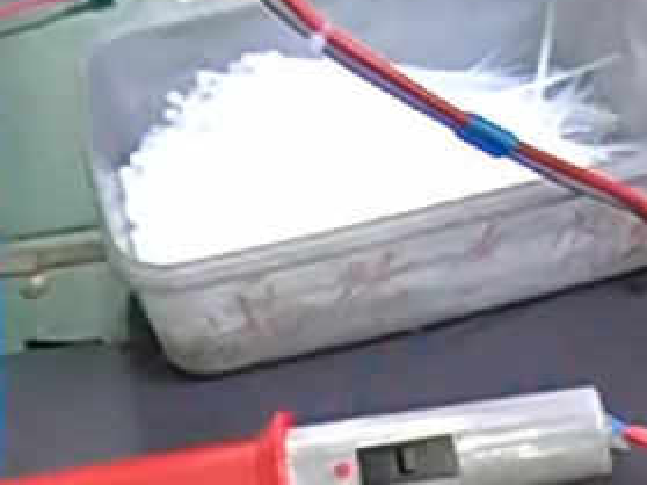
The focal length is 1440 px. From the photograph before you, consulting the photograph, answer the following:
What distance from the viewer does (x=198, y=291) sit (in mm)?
508

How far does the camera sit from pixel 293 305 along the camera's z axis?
520 millimetres

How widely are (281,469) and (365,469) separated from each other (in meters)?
0.027

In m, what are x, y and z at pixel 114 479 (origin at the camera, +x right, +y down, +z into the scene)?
(-0.070, 0.079, 0.485)

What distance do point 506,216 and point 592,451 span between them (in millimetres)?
90

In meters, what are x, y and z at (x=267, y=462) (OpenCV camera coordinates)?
(-0.018, 0.072, 0.472)

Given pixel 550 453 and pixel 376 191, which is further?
pixel 376 191

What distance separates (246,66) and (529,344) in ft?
0.563

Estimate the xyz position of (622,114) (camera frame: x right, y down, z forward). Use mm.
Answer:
(129, -55, 613)

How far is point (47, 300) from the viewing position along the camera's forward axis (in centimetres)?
59.0

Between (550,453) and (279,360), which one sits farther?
(279,360)

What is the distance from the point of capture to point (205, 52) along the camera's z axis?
0.611m

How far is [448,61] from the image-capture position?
0.619m

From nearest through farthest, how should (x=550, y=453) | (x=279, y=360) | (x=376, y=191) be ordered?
(x=550, y=453) < (x=279, y=360) < (x=376, y=191)

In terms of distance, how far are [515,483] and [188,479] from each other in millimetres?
108

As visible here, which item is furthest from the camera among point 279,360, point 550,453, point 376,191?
point 376,191

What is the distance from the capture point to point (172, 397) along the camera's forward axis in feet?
1.767

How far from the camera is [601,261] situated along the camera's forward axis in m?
0.544

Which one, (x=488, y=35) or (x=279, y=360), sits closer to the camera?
(x=279, y=360)

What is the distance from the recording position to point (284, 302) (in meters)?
0.518

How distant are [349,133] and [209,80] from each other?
0.207 ft

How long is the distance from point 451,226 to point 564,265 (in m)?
0.059

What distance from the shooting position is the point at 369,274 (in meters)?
0.515
